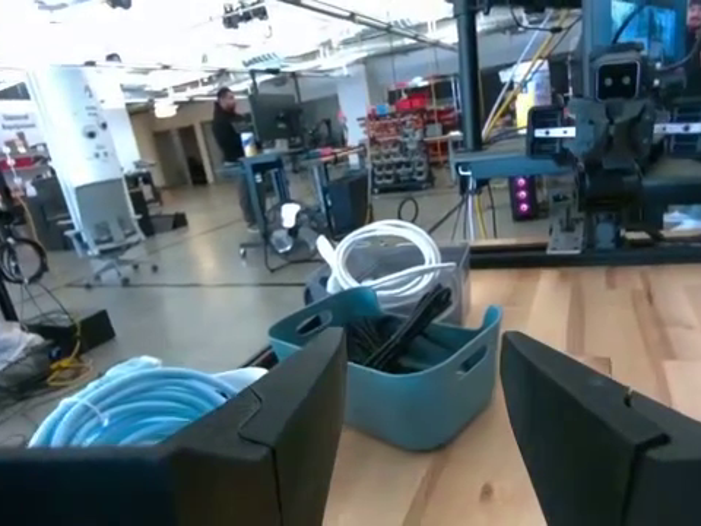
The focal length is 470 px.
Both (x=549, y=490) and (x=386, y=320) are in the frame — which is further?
(x=386, y=320)

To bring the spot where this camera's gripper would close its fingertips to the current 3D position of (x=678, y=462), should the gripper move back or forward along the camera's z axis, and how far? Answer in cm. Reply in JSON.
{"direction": "back", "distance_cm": 5.8}

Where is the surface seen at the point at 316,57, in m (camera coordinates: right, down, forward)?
(-0.319, -1.946, 4.527)

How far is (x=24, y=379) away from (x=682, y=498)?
10.287 feet

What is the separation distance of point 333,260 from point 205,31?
469.8cm

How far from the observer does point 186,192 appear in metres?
5.07

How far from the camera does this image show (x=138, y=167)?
4.86m

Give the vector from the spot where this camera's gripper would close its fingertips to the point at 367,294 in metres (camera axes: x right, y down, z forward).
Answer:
(0.000, 0.010, 0.352)

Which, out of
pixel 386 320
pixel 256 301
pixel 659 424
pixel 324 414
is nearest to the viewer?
pixel 659 424

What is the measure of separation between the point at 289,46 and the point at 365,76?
0.77 m

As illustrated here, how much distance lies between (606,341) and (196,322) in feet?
8.18

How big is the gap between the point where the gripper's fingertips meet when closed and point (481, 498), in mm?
215

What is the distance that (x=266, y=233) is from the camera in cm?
376.9

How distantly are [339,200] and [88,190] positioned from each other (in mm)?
2305

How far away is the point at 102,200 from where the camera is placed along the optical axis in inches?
172.17

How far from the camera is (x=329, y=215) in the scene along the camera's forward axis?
370.3 centimetres

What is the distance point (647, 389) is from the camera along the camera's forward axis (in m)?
0.32

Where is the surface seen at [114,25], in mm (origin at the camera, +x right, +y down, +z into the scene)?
(-2099, -2119, 4351)

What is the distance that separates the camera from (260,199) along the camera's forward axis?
383.5 centimetres

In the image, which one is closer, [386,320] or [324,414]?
[324,414]

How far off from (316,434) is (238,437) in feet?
0.07

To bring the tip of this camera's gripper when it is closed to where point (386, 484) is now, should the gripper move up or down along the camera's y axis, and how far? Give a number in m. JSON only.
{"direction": "down", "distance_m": 0.124}

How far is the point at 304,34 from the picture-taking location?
4.49 m

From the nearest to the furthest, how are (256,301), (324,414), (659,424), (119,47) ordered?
(659,424)
(324,414)
(256,301)
(119,47)

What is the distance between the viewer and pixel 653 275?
0.46 metres

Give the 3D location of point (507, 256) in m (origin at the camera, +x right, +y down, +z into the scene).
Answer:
(0.199, -0.008, 0.587)

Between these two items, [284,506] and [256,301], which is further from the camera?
[256,301]
